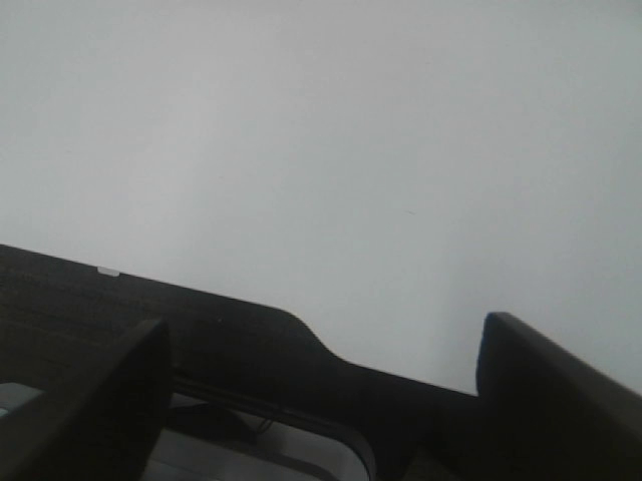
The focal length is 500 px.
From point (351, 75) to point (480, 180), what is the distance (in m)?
0.129

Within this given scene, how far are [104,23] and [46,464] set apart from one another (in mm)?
452

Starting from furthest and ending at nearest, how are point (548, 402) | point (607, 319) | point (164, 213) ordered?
point (164, 213) > point (607, 319) > point (548, 402)

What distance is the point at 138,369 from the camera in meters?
0.100

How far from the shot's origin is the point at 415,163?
371 millimetres

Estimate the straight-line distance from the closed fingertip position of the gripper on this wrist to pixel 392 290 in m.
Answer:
0.241

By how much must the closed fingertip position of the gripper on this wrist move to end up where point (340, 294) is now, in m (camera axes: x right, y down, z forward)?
(0.014, 0.020, 0.241)

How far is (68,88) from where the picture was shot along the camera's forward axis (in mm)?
435

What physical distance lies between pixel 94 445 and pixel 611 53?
0.403 meters

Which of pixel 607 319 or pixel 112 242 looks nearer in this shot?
pixel 607 319

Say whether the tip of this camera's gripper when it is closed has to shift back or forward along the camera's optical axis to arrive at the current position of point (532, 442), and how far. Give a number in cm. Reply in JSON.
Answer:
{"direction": "back", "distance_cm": 2.4}

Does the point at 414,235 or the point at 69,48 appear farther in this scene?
the point at 69,48

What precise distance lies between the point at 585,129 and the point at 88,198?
38.2 cm

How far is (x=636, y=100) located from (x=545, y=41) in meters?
0.076

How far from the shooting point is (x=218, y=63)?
1.364 feet

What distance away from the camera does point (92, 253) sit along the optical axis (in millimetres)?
402

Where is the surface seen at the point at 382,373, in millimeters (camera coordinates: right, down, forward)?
(43, 104, 350)

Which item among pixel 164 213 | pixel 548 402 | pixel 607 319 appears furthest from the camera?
pixel 164 213

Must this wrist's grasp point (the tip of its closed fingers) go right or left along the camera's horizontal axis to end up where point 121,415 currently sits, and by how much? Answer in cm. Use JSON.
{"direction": "left", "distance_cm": 3.7}

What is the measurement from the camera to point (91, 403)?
0.271ft

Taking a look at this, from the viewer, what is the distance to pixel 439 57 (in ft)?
1.259

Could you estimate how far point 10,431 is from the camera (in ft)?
0.241

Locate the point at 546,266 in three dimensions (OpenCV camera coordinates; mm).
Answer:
(152, 29, 342)

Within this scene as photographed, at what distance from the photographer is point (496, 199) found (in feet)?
1.169

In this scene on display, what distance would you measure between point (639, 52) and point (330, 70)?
0.727ft

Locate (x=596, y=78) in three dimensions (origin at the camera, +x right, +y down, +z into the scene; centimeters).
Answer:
(19.6, -10.3, 36.1)

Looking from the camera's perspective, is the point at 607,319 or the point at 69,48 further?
the point at 69,48
